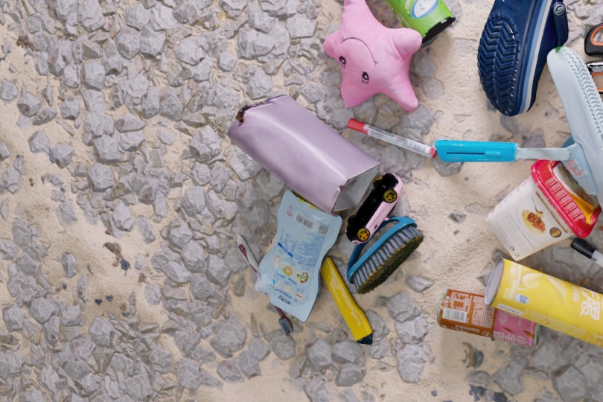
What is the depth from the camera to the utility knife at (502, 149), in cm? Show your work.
Edges: (435, 151), (569, 151)
True size parallel to the image plane ≈ 18.5 cm
Size in pixels = 569 − 435 = 134 px
Focal length ≈ 680 px
Depth = focal length × true size / size in pixels = 680 × 18.5 / 134 = 93.9 cm
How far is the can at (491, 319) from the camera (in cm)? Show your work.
Edges: (438, 306), (538, 328)
True size parallel to the image plane ≈ 14.9 cm
Size in pixels = √((538 − 438)² + (328 − 306)²) = 102 px
Depth = focal length × true size / size in pixels = 680 × 14.9 / 102 = 99.3 cm
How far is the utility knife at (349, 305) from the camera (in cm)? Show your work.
Edges: (323, 259), (369, 344)
True size parallel to the image plane ≈ 15.3 cm
Size in pixels = √((369 − 323)² + (344 − 259)²) = 97 px
Depth = focal length × true size / size in pixels = 680 × 15.3 / 97 = 107.3 cm
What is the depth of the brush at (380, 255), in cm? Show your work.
Edges: (348, 282), (415, 222)
True size parallel to the image plane ≈ 13.8 cm
Size in pixels = √((415 − 348)² + (282 − 222)²) = 90 px
Depth = focal length × true size / size in pixels = 680 × 13.8 / 90 = 104.3 cm
